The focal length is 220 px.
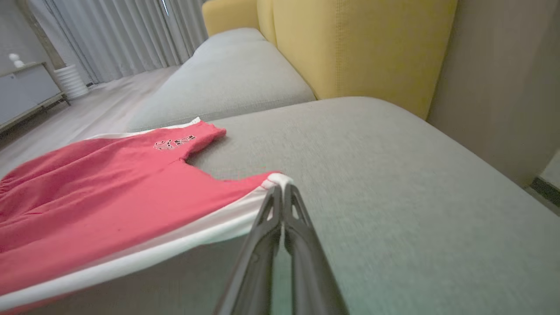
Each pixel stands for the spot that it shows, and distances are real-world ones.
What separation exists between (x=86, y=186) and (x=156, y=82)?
282.6 cm

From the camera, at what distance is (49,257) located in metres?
0.160

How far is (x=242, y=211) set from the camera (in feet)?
0.527

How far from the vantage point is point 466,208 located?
0.200 meters

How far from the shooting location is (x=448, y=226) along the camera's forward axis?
18.7 centimetres

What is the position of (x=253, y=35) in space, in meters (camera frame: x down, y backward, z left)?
(-1.098, -1.683, 0.215)

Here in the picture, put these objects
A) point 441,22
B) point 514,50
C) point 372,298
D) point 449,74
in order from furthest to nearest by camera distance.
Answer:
point 449,74
point 441,22
point 514,50
point 372,298

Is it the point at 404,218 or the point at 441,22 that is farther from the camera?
the point at 441,22

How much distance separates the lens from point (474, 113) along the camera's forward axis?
0.511 meters

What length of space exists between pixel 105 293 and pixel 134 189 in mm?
104

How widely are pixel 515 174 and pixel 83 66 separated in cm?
456.4

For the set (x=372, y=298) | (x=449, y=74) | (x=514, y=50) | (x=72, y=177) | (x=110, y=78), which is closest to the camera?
(x=372, y=298)

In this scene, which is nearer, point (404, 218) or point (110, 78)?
point (404, 218)

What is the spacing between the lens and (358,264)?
0.170 m

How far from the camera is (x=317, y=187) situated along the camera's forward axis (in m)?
0.235

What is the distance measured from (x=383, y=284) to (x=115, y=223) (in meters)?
0.227

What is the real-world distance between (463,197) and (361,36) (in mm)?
424

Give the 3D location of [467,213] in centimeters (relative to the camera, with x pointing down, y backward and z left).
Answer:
(3.6, -19.5, -17.4)

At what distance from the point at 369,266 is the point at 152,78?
3.388m

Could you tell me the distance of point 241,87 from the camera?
636 mm

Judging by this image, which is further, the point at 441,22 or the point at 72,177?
the point at 441,22

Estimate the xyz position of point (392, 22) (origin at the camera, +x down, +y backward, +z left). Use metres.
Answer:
(-0.333, -0.459, -0.244)

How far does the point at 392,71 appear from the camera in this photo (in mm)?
524
